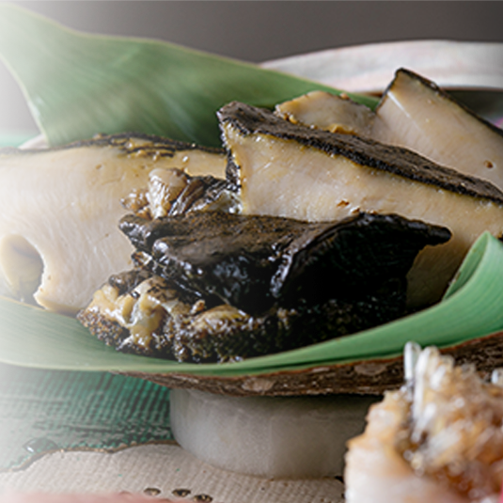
[INFO] the grilled abalone slice at <256, 283> len: 2.6 inches
[INFO] dist the green bamboo leaf at <74, 347> to the grilled abalone slice at <256, 283>: 1.7 inches
